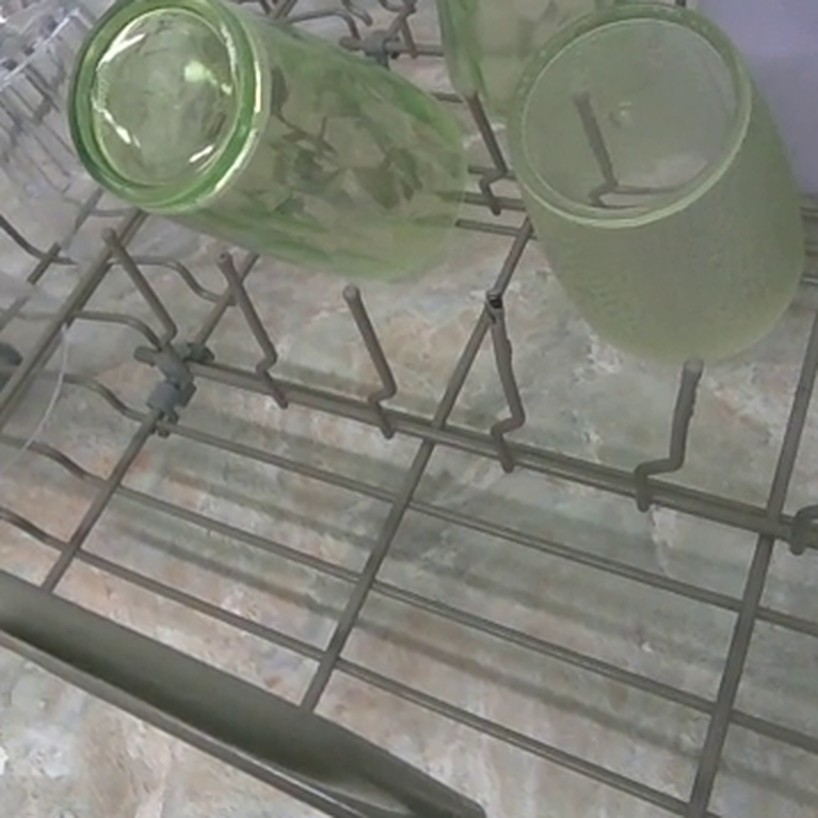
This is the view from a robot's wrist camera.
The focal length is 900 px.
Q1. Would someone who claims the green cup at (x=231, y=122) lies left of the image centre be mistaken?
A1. no

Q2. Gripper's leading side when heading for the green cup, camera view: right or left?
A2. left

